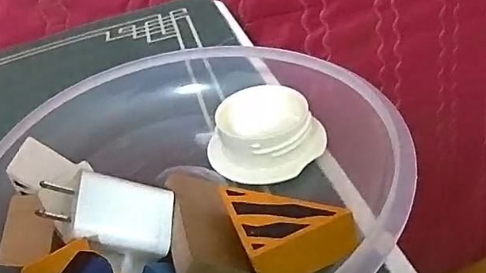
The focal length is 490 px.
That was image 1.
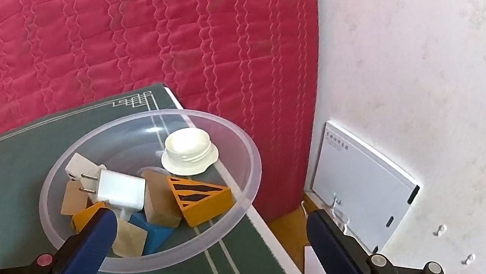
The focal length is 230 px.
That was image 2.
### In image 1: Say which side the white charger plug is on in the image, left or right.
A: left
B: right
A

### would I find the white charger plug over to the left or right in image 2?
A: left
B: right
A

